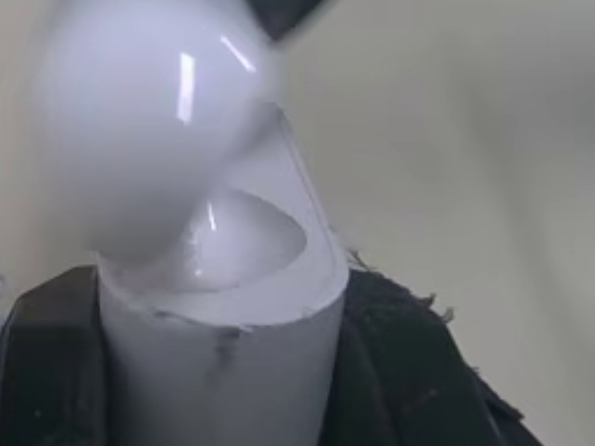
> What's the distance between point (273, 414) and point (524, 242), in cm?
21.6 centimetres
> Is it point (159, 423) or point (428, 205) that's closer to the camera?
point (159, 423)
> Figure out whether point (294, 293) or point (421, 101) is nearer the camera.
point (294, 293)
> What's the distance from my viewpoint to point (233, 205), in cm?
7.5 centimetres
